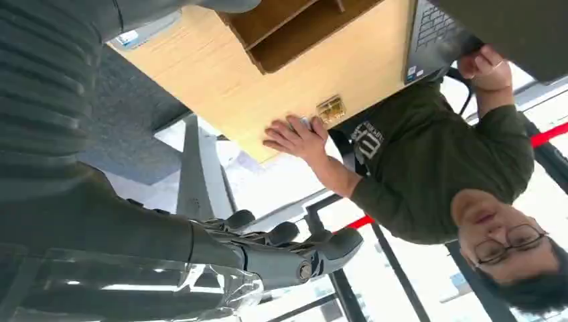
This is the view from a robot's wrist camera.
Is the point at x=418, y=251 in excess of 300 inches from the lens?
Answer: no
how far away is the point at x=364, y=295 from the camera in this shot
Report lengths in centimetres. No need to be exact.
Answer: 301 centimetres
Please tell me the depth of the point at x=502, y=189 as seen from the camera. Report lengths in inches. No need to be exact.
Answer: 31 inches
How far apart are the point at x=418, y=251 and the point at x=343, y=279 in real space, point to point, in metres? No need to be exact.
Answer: 0.85 metres
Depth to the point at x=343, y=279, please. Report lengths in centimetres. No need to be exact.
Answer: 314 centimetres
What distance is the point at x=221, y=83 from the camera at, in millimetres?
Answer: 471 millimetres
